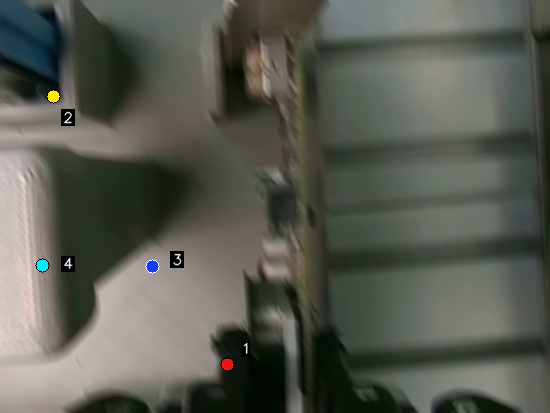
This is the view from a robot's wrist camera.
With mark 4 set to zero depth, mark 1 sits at 0.053 m.
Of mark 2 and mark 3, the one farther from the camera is mark 3.
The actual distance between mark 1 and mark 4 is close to 0.062 m.
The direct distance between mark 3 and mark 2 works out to 0.074 m.
